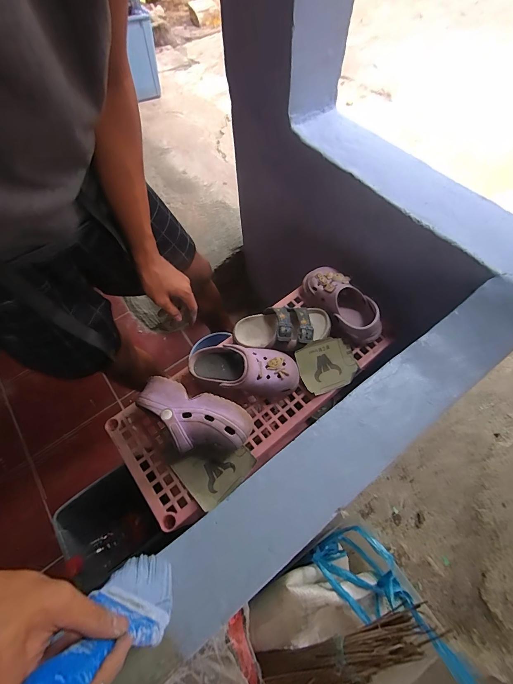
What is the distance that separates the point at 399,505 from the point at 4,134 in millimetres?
835

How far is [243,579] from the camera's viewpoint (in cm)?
34.2

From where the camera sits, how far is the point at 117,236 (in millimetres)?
469

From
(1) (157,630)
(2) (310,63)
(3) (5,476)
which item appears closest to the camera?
(1) (157,630)

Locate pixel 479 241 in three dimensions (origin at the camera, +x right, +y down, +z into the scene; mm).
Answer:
(334, -151, 464)

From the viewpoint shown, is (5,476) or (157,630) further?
(5,476)

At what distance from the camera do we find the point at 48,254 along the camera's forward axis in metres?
0.412

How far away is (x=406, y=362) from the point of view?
44.7cm

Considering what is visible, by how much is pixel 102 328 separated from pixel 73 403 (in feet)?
2.297

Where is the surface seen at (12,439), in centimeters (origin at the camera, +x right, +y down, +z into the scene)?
(-85.1, 33.9, 108.2)

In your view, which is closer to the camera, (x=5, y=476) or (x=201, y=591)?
(x=201, y=591)

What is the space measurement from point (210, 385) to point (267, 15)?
2.125 feet

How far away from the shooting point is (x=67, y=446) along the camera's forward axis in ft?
3.401

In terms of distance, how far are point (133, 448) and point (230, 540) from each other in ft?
0.849

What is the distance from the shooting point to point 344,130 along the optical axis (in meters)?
0.632

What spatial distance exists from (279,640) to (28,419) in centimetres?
110.1

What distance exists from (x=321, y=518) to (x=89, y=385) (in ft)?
3.315

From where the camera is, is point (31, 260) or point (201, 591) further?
point (31, 260)

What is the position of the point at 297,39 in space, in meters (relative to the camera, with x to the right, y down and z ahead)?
(0.067, -0.499, 0.511)

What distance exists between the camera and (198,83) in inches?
83.79

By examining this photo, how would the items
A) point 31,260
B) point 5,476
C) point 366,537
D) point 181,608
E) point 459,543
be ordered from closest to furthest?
point 181,608 → point 31,260 → point 366,537 → point 459,543 → point 5,476

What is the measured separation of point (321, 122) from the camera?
0.640 meters

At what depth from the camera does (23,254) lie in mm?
387
